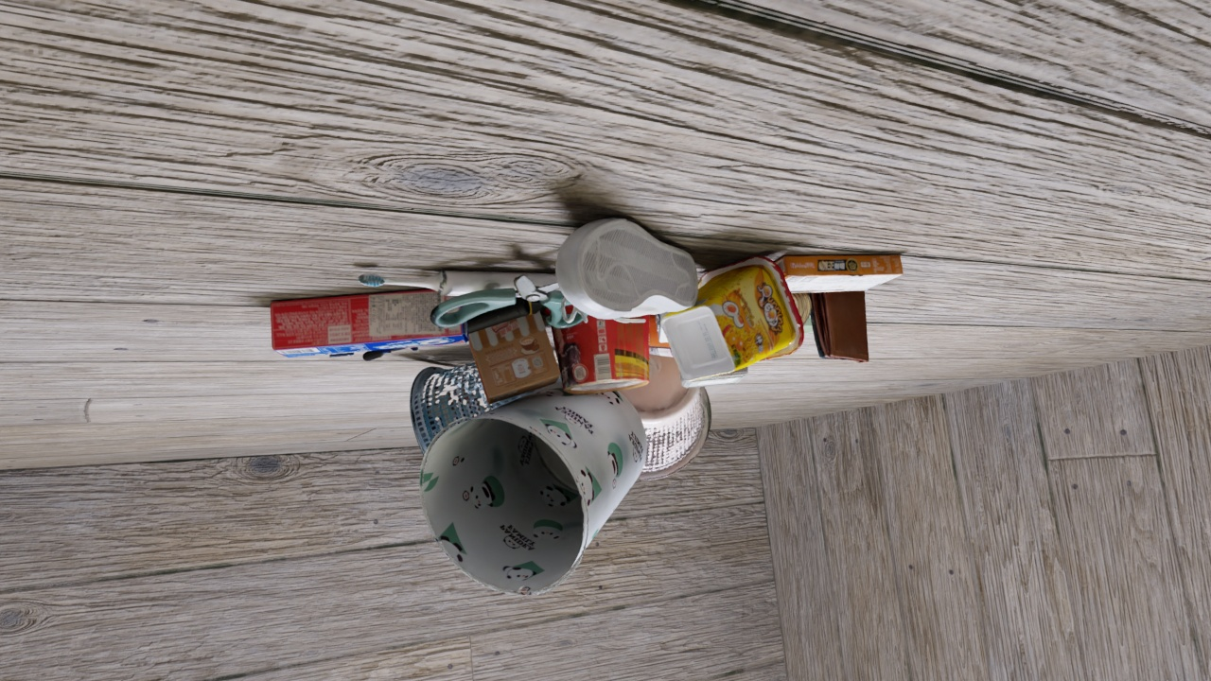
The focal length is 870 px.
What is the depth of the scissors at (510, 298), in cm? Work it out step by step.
Opposite edges: (430, 315), (585, 315)
Real size across the line of sight ≈ 16.4 cm
Apparent size = 585 - 430 = 155 px
Distance from the camera = focal length · real size / apparent size = 870 · 16.4 / 155 = 92.1 cm
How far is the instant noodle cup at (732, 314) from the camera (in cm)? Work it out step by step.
Opposite edges: (670, 345), (794, 296)
Real size across the line of sight ≈ 14.5 cm
Apparent size = √((794 - 670)² + (345 - 296)²) = 133 px
Distance from the camera = focal length · real size / apparent size = 870 · 14.5 / 133 = 94.8 cm
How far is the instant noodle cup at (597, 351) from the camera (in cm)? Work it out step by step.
Opposite edges: (558, 355), (650, 355)
Real size across the line of sight ≈ 11.6 cm
Apparent size = 650 - 558 = 92 px
Distance from the camera = focal length · real size / apparent size = 870 · 11.6 / 92 = 109.7 cm
